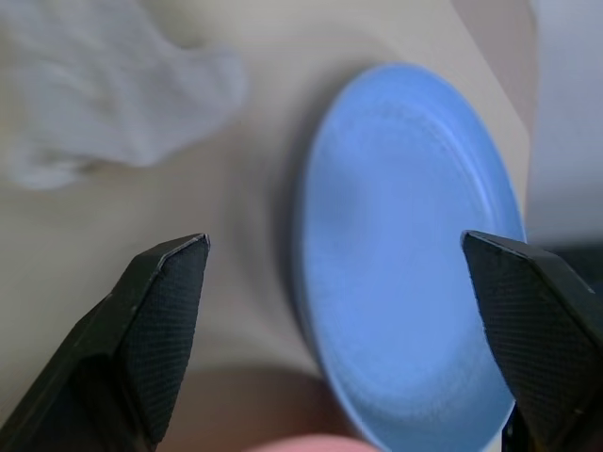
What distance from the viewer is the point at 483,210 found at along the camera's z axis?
261 mm

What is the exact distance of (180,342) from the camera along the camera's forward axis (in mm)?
81

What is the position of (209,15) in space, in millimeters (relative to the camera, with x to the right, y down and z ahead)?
(-35, -84, 147)

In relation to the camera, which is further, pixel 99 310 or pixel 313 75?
pixel 313 75

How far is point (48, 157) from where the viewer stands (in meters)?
0.100

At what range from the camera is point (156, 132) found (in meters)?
0.117

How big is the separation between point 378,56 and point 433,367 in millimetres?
186

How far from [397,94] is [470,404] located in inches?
7.15

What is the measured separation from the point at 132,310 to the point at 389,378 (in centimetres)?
15.0

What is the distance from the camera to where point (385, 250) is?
0.192m

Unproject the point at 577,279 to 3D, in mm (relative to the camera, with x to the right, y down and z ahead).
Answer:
(53, 10, 69)

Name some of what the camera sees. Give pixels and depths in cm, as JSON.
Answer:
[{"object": "light blue plate", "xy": [415, 265], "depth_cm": 20.7}]

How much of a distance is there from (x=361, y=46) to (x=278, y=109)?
9.0cm

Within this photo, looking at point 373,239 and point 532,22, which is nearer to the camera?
point 373,239

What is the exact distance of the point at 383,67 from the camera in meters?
0.200

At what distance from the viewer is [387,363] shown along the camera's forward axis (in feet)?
0.591

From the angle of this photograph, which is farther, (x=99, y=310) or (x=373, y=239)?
(x=373, y=239)

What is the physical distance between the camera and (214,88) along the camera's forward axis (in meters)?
0.132
